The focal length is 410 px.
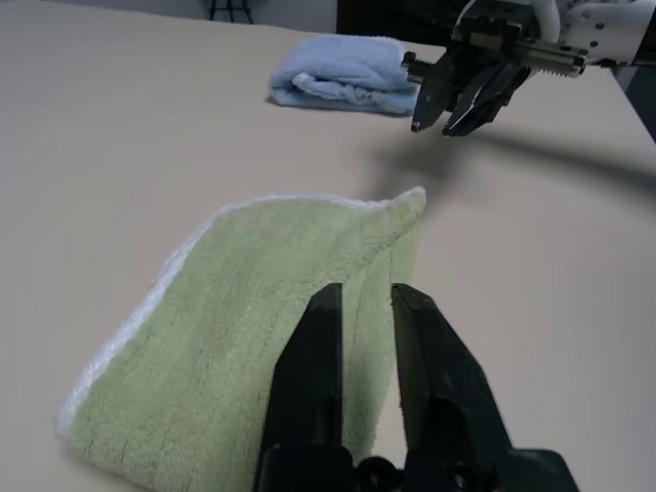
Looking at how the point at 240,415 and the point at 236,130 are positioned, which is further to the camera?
the point at 236,130

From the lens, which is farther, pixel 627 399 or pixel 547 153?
pixel 547 153

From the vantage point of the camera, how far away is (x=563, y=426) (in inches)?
7.14

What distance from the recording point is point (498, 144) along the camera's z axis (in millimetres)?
385

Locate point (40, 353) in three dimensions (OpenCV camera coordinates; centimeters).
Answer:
(-14.2, 5.2, 19.9)

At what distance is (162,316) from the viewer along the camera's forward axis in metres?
0.199

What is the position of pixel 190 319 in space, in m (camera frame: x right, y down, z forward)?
(-0.068, 0.035, 0.199)

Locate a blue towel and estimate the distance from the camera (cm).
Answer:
(342, 74), 42.8 cm

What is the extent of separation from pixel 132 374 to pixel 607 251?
297 mm

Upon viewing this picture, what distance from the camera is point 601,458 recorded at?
17.2cm

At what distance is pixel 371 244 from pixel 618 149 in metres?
0.320

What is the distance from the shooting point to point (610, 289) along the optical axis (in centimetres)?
24.6

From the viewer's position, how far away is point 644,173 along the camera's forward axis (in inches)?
13.93

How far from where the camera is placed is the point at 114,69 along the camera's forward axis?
51.3cm

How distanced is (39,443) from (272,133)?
295 millimetres

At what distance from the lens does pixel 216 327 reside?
19.4cm

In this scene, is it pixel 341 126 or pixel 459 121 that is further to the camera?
pixel 341 126

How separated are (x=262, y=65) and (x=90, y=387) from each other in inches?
18.50
